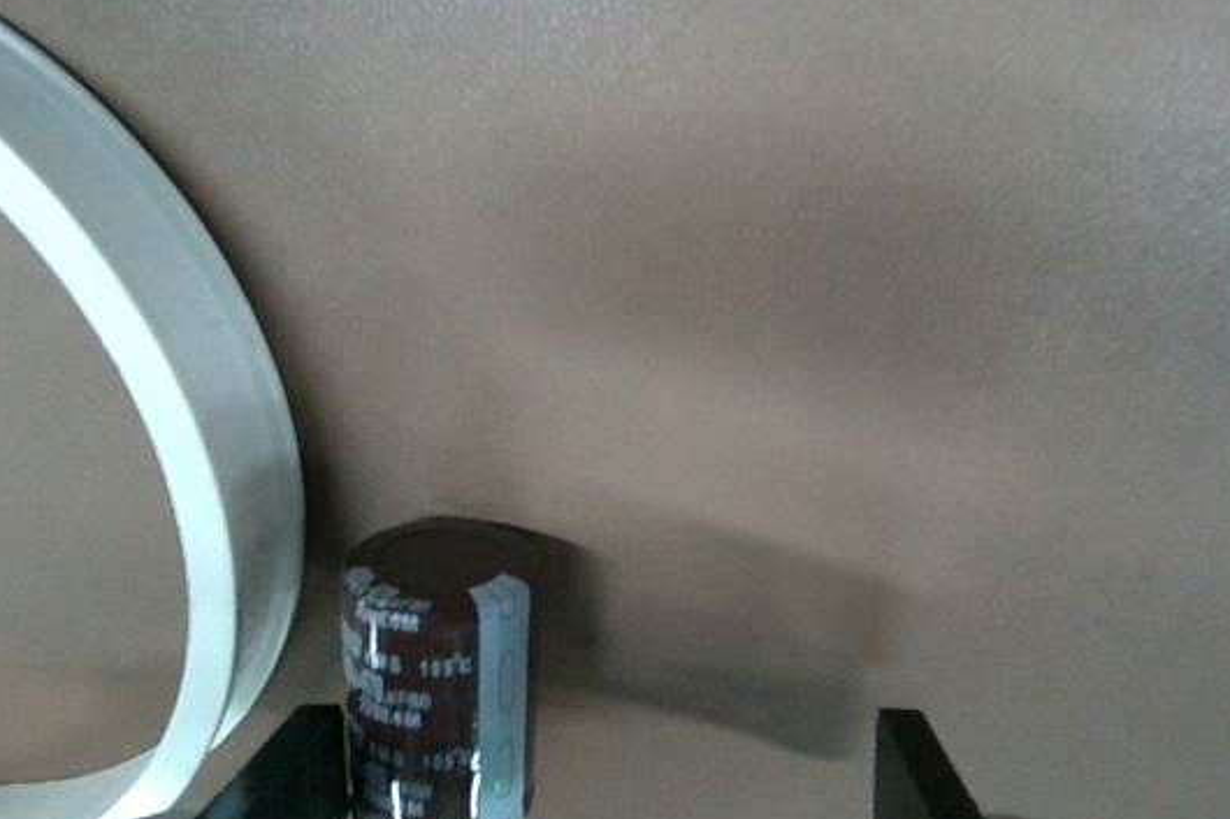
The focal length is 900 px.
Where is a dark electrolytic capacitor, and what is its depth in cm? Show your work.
Position in the image: (435, 592)
Endpoints: (351, 689), (532, 689)
Size in the image = 532 - 351 = 181 px
True size ~ 2.7 cm
Depth = focal length * true size / size in the image = 900 * 2.7 / 181 = 13.4 cm
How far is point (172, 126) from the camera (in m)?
0.13
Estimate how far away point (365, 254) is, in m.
0.14
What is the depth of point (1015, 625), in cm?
14.8
